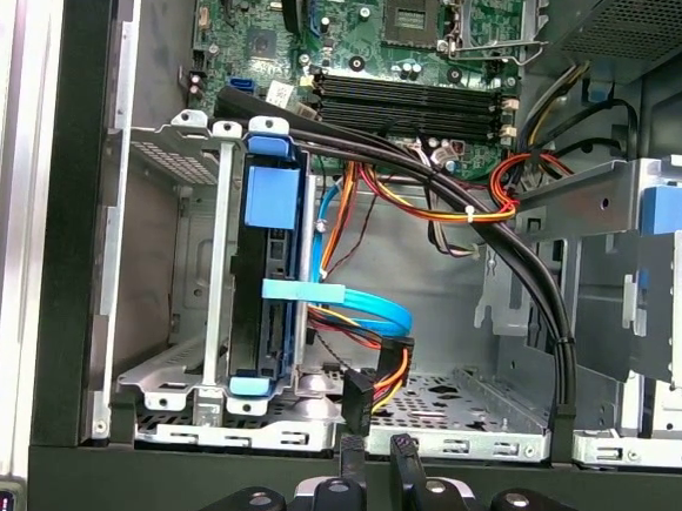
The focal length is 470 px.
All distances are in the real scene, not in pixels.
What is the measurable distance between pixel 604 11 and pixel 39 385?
1.159 feet

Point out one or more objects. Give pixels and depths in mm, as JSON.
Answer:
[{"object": "disk", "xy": [255, 260], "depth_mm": 206}]

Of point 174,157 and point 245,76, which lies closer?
point 174,157

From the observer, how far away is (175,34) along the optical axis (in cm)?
30.9

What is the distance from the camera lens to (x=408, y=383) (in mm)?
324

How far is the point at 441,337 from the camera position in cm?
36.5

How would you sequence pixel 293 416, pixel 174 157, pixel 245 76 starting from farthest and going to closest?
pixel 245 76, pixel 174 157, pixel 293 416

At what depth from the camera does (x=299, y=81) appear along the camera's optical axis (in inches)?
13.56

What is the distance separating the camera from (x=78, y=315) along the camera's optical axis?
18.2cm

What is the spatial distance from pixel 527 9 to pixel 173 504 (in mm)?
378

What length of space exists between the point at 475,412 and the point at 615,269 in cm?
10.8

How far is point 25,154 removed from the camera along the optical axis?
1.164 ft

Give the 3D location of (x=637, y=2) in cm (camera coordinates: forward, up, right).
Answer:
(26.9, 14.7, 17.3)

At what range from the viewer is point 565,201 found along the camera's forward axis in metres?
0.275

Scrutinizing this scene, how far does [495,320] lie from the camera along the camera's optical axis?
1.010 feet

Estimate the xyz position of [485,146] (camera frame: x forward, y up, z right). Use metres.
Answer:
(0.355, 0.083, 0.110)

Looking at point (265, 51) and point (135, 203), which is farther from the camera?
point (265, 51)

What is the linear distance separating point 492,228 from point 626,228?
0.233 ft
